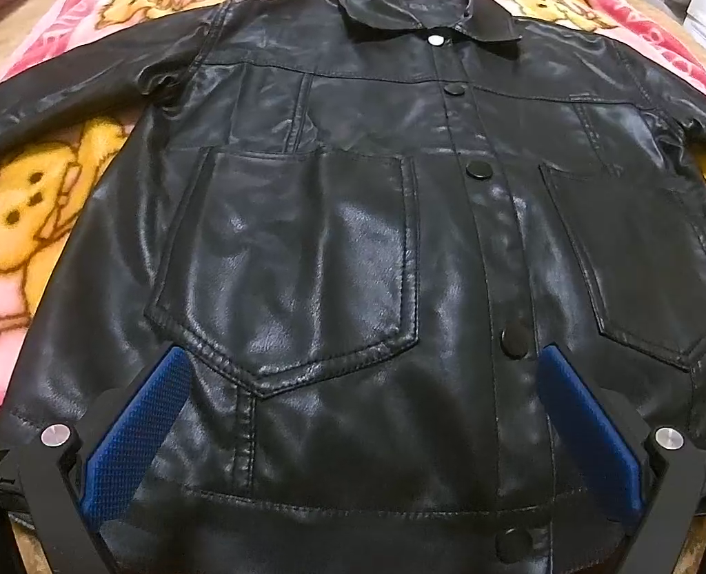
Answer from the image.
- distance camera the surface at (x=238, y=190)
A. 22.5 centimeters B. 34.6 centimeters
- A
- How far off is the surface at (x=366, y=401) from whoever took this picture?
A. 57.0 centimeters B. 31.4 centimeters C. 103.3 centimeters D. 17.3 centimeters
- D
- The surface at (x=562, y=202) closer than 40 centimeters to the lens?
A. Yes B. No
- A
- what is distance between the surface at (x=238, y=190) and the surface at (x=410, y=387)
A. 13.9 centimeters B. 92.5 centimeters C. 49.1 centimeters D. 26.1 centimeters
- A
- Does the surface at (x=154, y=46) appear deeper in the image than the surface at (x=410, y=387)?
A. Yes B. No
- A
